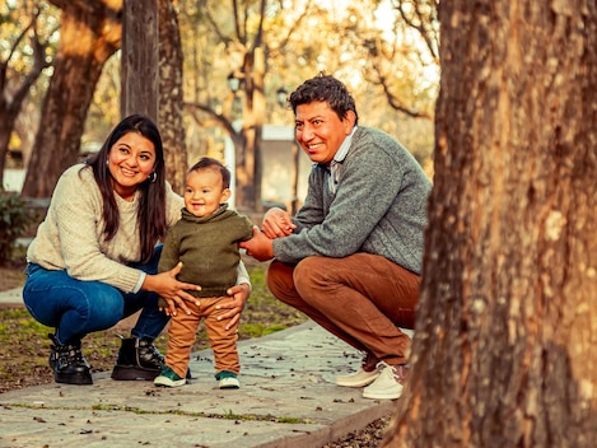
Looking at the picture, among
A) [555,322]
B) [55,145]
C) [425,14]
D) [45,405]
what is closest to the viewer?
[555,322]

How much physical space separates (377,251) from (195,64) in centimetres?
3679

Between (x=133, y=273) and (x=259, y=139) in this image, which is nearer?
(x=133, y=273)

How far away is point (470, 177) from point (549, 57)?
0.39m

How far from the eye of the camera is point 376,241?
236 inches

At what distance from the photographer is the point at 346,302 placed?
5.86 meters

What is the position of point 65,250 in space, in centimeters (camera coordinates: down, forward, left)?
(13, 593, 117)

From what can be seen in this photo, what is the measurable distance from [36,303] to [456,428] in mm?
3353

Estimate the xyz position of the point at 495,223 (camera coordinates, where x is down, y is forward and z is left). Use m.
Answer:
(0.00, 3.25, -0.54)

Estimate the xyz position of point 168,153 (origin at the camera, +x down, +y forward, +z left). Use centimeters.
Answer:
(-81, 1361, 150)

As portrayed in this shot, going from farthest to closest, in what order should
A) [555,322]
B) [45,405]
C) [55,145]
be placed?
[55,145]
[45,405]
[555,322]

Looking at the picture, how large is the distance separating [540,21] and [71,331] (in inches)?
139

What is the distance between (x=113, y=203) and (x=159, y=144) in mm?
391

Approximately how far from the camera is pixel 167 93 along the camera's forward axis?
47.7 feet

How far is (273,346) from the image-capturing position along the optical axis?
25.1ft

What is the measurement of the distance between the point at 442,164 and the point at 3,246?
11631mm

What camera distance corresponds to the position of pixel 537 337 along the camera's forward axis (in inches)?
126

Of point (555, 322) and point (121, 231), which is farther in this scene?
point (121, 231)

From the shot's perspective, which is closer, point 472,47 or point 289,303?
point 472,47

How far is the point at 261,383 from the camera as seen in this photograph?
609cm

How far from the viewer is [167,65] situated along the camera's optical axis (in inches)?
568

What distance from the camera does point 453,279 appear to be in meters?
3.32

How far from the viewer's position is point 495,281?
127 inches
